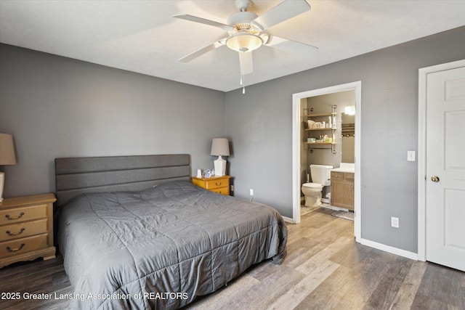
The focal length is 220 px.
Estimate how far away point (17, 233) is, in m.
2.362
